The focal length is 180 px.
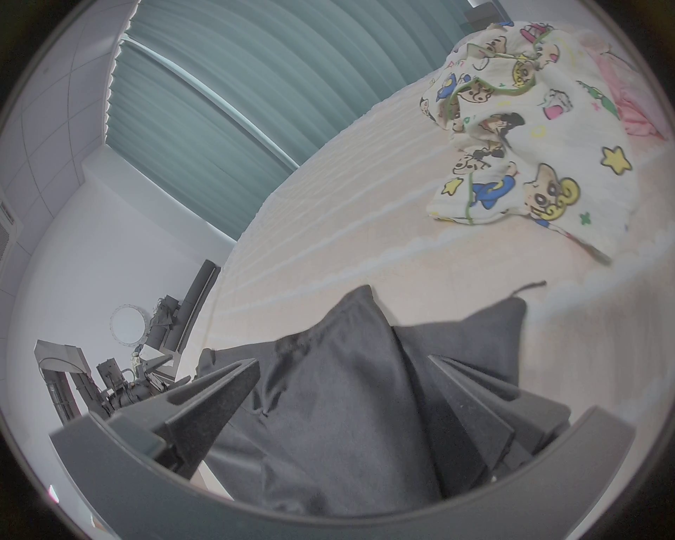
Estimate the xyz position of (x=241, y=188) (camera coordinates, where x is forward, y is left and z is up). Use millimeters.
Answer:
(1682, 1005, 858)

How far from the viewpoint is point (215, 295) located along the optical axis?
753 millimetres

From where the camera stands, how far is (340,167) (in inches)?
18.04

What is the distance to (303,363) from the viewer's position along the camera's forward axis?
15.2 cm

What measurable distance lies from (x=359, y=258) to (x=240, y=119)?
1.700 metres

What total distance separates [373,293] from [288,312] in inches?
5.29

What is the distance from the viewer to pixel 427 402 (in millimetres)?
80

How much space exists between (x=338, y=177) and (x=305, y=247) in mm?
220

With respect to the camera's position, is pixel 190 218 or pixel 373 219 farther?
pixel 190 218

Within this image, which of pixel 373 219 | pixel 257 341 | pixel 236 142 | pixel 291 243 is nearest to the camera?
pixel 373 219

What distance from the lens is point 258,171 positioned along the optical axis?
149.9cm

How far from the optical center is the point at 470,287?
106 millimetres

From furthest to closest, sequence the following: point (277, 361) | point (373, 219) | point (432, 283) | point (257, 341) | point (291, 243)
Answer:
point (291, 243) → point (257, 341) → point (373, 219) → point (277, 361) → point (432, 283)

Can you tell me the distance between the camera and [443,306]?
4.45 inches

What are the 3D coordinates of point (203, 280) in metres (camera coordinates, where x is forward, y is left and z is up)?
(1.951, 1.658, -0.115)

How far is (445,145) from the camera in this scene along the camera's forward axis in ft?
0.651

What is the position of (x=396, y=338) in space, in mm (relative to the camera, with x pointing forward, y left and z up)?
(114, -39, -45)

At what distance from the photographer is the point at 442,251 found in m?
0.134

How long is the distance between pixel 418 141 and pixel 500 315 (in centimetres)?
30.2

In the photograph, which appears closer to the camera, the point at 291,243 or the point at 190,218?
the point at 291,243

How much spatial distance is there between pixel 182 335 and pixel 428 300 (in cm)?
239.9

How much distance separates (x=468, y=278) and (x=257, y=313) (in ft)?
1.064

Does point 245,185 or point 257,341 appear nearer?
point 257,341
